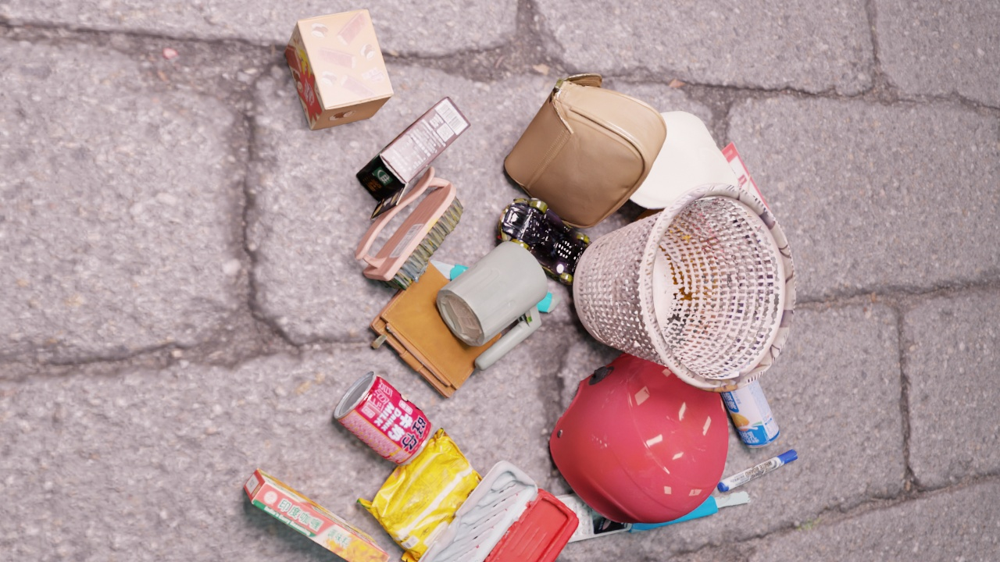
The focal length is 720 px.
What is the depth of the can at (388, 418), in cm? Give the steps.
Opposite edges: (347, 390), (421, 449)
Actual size across the line of sight ≈ 10.5 cm
Size in the image = √((421 - 347)² + (449 - 390)²) = 95 px
Depth = focal length × actual size / size in the image = 720 × 10.5 / 95 = 79.6 cm
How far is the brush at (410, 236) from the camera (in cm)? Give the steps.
Opposite edges: (444, 179), (371, 279)
Actual size across the line of sight ≈ 14.1 cm
Size in the image = √((444 - 371)² + (279 - 179)²) = 124 px
Depth = focal length × actual size / size in the image = 720 × 14.1 / 124 = 81.9 cm
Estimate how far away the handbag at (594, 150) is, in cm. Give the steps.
Opposite edges: (643, 101), (562, 219)
Actual size across the line of sight ≈ 16.8 cm
Size in the image = √((643 - 562)² + (219 - 101)²) = 143 px
Depth = focal length × actual size / size in the image = 720 × 16.8 / 143 = 84.6 cm
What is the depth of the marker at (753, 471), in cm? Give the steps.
Opposite edges: (717, 488), (797, 453)
Actual size across the line of sight ≈ 12.7 cm
Size in the image = √((797 - 717)² + (488 - 453)²) = 87 px
Depth = focal length × actual size / size in the image = 720 × 12.7 / 87 = 105.1 cm
